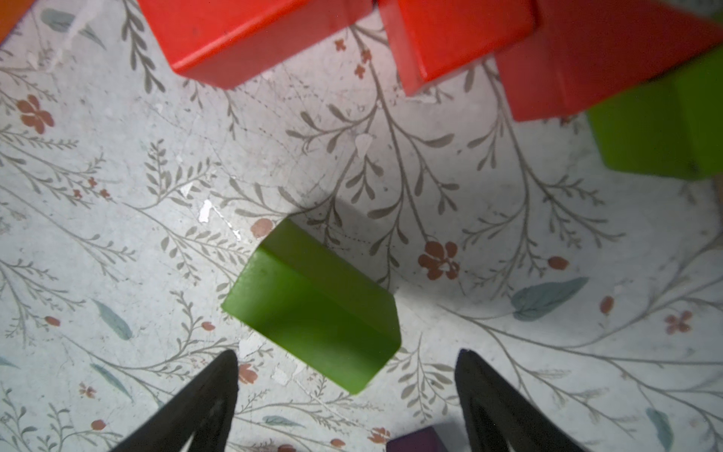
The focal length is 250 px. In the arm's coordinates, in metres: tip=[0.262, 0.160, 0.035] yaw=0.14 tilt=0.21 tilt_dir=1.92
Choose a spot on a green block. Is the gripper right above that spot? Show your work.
Green block: pixel (312, 309)
Going straight down, the gripper lands at: (352, 366)
Gap right in the image ≈ -0.013 m
Gap up in the image ≈ 0.023 m
Image right, in the arm's axes = (cos(yaw), sin(yaw)) = (cos(0.14), sin(0.14)) = (0.990, 0.140)
Image up, in the arm's axes = (-sin(yaw), cos(yaw)) = (-0.140, 0.990)
Move = gap right × image right + gap up × image up = -0.013 × (0.990, 0.140) + 0.023 × (-0.140, 0.990) = (-0.016, 0.021) m
New position = tip + move = (0.262, 0.160) + (-0.016, 0.021) = (0.246, 0.181) m
Length of the move = √((-0.016)² + 0.021²) = 0.026 m
Lined up (within 0.02 m)? 0.026 ≥ 0.02, so no
